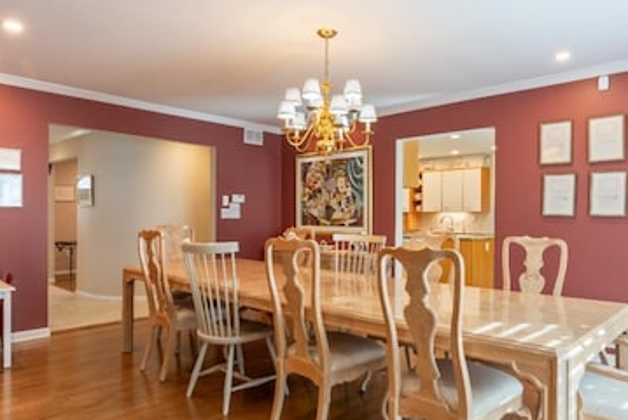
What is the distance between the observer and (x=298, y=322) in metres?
2.51

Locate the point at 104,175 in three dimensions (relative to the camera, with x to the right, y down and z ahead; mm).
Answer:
(-3091, -510, 7398)

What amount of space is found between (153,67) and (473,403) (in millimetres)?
3572

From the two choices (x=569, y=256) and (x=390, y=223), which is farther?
(x=390, y=223)

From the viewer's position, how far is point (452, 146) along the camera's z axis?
7.29m

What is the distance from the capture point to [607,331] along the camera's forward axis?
6.40 feet

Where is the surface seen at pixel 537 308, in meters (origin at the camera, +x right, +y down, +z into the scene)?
(1.11, 0.49, 2.31)

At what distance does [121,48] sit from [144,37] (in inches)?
13.4

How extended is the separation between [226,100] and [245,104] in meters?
0.23

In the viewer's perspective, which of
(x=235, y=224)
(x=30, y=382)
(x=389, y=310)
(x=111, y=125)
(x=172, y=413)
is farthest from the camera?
(x=235, y=224)

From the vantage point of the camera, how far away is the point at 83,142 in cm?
768

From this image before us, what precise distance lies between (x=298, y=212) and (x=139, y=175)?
2472 mm

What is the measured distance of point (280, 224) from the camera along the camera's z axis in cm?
683

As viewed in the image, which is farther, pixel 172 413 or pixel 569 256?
pixel 569 256

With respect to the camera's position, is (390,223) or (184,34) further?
(390,223)

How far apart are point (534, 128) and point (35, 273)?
4.86 m

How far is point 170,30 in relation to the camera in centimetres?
327

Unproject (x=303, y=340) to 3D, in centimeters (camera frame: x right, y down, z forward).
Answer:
(-5, 68, 253)

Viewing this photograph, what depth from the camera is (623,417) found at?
1.77m

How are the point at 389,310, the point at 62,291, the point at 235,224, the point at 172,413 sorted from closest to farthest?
the point at 389,310, the point at 172,413, the point at 235,224, the point at 62,291

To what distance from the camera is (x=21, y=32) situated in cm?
341

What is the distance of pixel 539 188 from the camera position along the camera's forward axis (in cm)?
422

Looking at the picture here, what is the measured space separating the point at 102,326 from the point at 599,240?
16.2 feet
